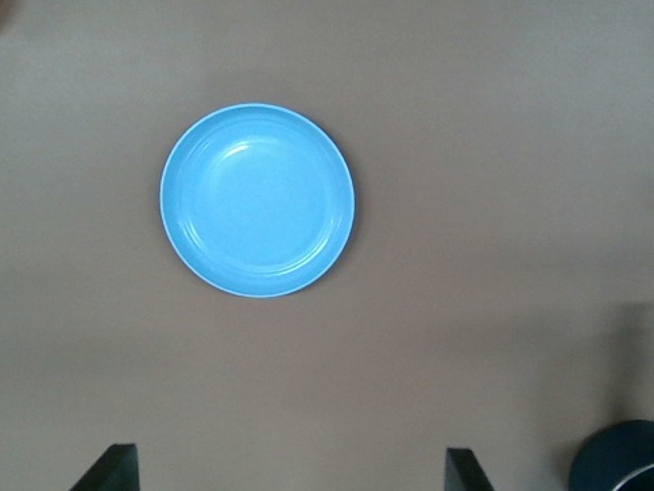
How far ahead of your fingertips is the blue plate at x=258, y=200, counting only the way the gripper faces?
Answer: roughly 0.400 m
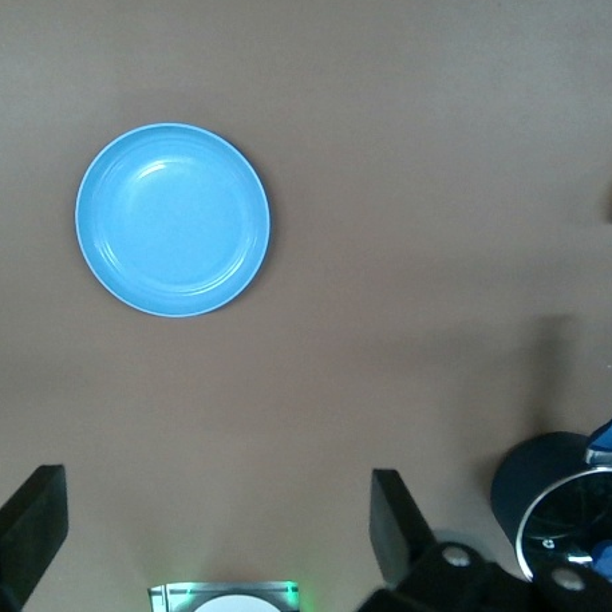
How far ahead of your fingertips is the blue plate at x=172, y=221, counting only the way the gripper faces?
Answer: roughly 0.398 m
